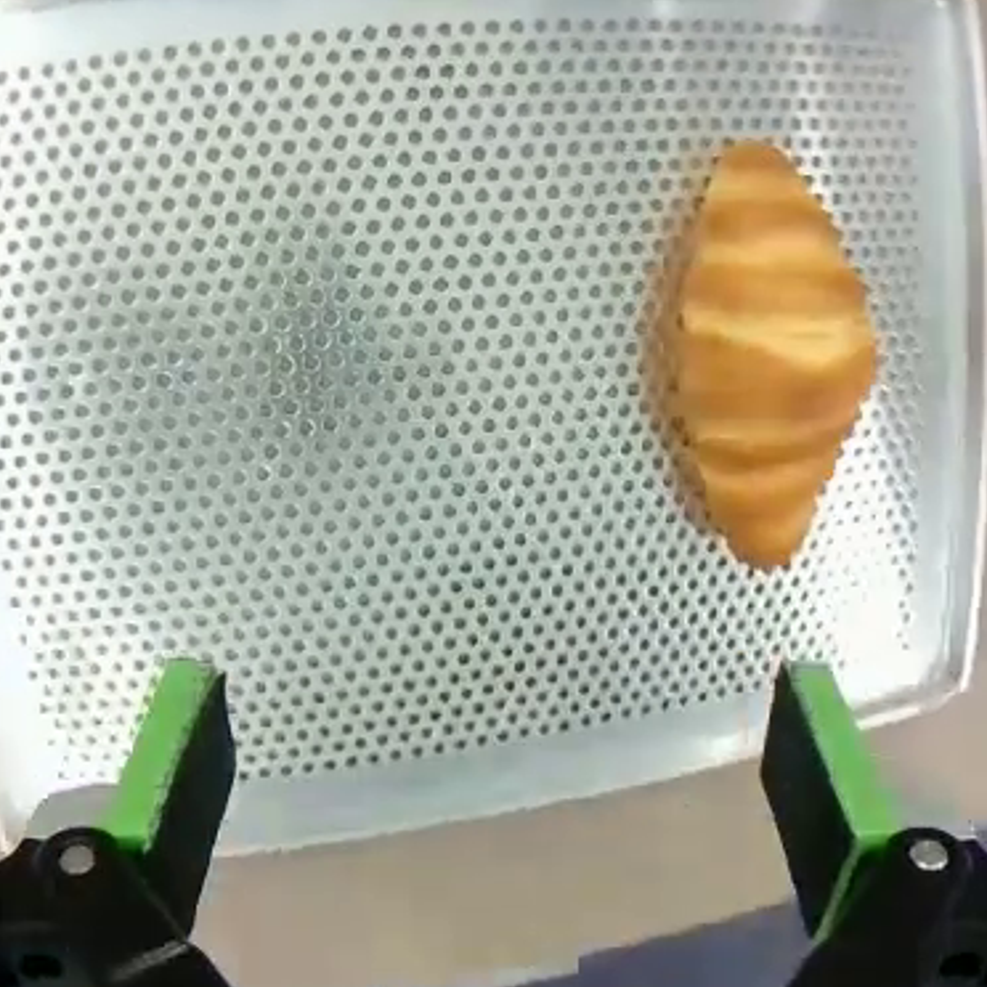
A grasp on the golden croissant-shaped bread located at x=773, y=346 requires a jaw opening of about 3 in.
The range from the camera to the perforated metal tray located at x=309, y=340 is 12 in.
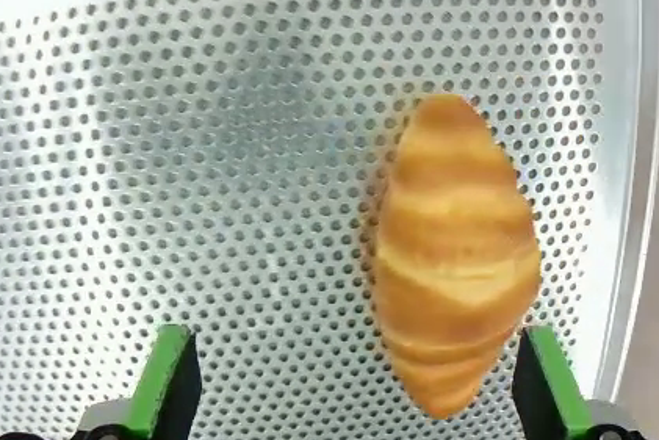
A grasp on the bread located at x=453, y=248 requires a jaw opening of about 3 in.
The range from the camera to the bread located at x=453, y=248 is 8 in.
